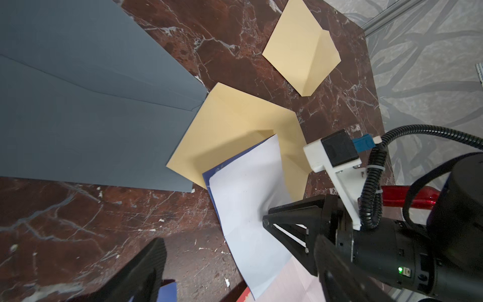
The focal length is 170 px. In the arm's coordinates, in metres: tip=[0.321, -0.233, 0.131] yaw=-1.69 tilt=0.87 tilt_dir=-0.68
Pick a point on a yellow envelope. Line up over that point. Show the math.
Yellow envelope: at (300, 51)
Spot straight below the gripper: (184, 219)
Gap right in the image ≈ 0.217 m
Gap up in the image ≈ 0.301 m
Image right, in the arm's axes = (cos(yaw), sin(yaw)) = (cos(-1.69), sin(-1.69)) = (-0.119, -0.993)
Image up, in the arm's axes = (-sin(yaw), cos(yaw)) = (0.993, -0.119)
Move = gap right × image right + gap up × image up = 0.217 × (-0.119, -0.993) + 0.301 × (0.993, -0.119) = (0.273, -0.251) m
Target = tip + move = (0.321, -0.233) + (0.273, -0.251) = (0.594, -0.484) m
Length of the move = √(0.273² + (-0.251)²) = 0.371 m
Lined up to begin with (within 0.02 m)? 0.371 ≥ 0.02, so no
